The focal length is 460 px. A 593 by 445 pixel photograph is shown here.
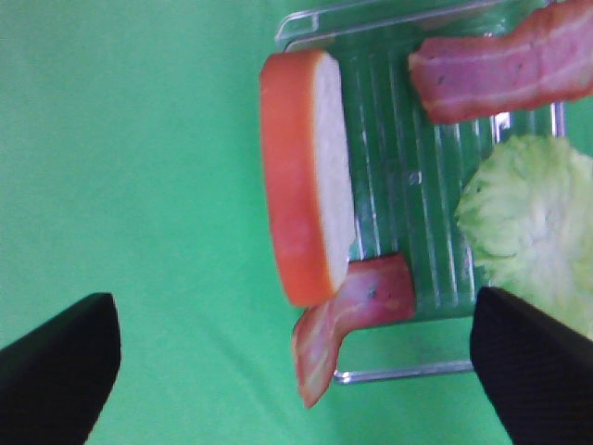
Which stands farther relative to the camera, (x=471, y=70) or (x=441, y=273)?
(x=441, y=273)

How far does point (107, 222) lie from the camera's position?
31.1cm

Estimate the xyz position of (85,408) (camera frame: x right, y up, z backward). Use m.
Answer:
(-0.047, -0.046, -0.103)

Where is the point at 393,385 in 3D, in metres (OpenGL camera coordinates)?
(0.066, -0.123, -0.310)

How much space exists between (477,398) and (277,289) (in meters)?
0.151

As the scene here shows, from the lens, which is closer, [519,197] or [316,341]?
[316,341]

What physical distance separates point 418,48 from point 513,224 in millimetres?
118

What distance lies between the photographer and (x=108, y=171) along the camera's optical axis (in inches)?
11.99

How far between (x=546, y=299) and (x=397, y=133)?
127 millimetres

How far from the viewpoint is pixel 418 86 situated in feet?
0.873

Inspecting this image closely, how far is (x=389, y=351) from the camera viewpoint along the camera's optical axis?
306 millimetres

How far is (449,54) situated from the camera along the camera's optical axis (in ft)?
0.870

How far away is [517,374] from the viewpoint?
0.101 metres

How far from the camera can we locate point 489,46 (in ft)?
0.866

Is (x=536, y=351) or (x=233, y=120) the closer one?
(x=536, y=351)

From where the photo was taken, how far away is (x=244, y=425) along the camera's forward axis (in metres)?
0.327

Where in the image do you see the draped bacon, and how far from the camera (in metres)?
(358, 301), 0.294 metres

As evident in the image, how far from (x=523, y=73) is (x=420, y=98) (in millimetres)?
55
